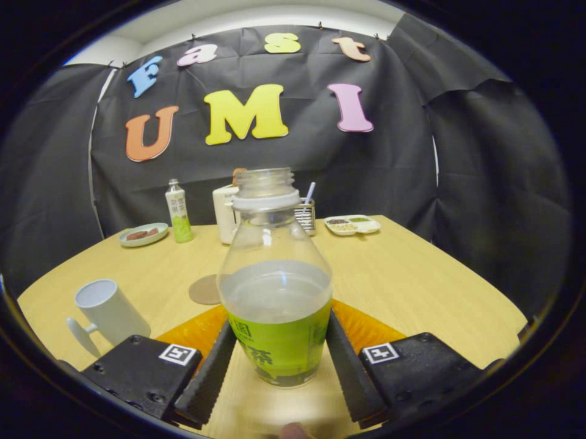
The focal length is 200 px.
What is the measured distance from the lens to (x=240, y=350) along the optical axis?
166 millimetres

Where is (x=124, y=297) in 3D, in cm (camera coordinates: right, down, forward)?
(-19.9, 10.6, 14.8)

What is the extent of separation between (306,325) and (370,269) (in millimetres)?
294

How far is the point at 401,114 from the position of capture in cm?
65.5

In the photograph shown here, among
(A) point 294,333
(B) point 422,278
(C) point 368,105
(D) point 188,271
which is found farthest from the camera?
(C) point 368,105

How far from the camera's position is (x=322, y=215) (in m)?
0.773

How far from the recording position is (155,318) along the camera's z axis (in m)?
0.199

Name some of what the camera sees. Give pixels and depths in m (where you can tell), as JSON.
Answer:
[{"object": "clear bottle", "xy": [277, 287]}, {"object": "small rack", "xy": [305, 215], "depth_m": 0.557}, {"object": "snack tray", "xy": [353, 225], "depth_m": 0.548}, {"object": "round brown coaster", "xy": [203, 289], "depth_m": 0.289}, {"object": "wooden table", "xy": [411, 287], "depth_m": 0.261}, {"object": "white appliance", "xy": [224, 215], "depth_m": 0.477}]

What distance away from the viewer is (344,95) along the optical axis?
0.639m

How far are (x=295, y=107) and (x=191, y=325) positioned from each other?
0.823 m

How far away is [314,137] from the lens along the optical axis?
2.275 ft

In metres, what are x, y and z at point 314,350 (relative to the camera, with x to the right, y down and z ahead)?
(0.015, 0.095, 0.096)

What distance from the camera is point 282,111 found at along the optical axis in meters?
0.665

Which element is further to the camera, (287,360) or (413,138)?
(413,138)

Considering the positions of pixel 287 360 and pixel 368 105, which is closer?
pixel 287 360

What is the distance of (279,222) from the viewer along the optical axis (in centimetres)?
9.2

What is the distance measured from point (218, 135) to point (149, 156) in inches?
14.46

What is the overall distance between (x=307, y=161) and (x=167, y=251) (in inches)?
23.41
